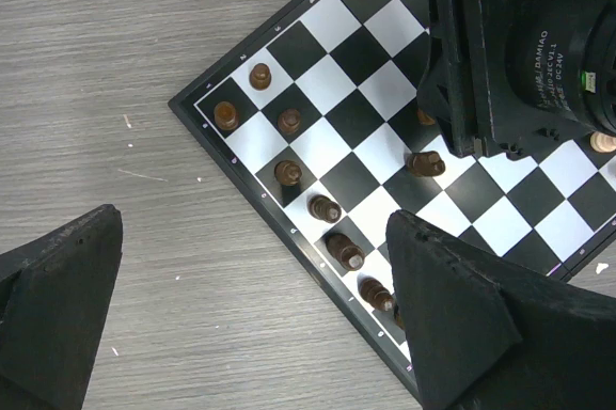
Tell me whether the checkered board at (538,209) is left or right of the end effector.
Right!

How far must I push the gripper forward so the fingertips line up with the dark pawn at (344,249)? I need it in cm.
5.6 cm.

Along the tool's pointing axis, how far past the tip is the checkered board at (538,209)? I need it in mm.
101 mm.

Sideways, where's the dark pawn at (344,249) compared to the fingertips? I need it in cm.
Roughly 5.3 cm to the right.

